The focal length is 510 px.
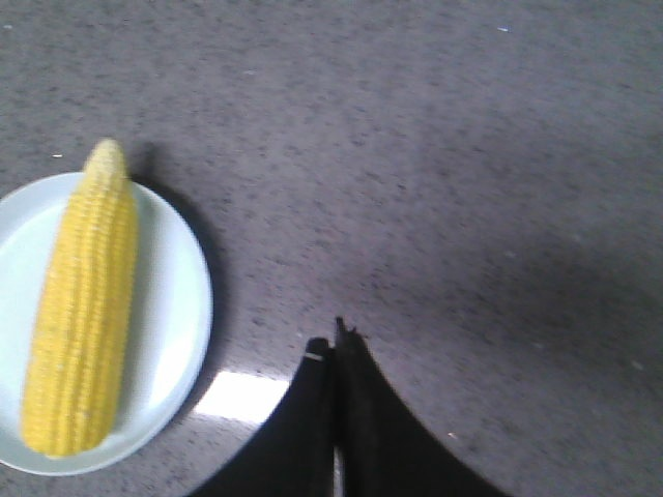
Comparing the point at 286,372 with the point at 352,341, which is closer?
the point at 352,341

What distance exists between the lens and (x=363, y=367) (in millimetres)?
97

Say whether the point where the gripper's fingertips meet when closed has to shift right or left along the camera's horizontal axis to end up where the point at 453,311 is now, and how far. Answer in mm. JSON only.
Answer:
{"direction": "right", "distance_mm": 71}

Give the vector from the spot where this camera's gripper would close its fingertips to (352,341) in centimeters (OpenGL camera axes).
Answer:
(0.2, 0.9, 0.6)

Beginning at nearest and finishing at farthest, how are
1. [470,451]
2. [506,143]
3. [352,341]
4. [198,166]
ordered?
[352,341] → [470,451] → [506,143] → [198,166]

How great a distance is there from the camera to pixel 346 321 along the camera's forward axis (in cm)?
31.1

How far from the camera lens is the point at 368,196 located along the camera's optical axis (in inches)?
12.61

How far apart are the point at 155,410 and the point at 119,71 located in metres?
0.23

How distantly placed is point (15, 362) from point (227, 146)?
197mm

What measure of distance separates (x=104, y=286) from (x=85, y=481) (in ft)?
0.42

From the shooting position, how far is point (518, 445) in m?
0.29

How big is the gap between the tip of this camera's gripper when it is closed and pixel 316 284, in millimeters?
200

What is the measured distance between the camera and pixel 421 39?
331 millimetres

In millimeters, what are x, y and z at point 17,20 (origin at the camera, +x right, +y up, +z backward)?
(-228, 158, -376)

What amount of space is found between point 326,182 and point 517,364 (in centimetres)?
15.7

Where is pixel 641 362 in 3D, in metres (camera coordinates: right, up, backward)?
(0.173, -0.070, -0.285)

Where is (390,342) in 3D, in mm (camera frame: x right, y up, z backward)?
(37, -63, -305)

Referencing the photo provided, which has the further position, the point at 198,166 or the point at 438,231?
the point at 198,166

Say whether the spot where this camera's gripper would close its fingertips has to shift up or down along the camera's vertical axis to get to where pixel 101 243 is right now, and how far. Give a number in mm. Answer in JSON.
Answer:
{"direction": "up", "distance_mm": 28}

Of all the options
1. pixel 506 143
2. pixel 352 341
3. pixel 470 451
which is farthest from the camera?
pixel 506 143

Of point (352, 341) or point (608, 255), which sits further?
point (608, 255)

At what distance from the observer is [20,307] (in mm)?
339

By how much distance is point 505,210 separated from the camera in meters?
0.31

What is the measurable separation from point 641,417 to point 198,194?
0.29m

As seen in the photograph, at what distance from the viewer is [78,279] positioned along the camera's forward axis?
0.942ft

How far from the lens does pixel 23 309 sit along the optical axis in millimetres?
339

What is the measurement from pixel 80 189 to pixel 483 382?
259 millimetres
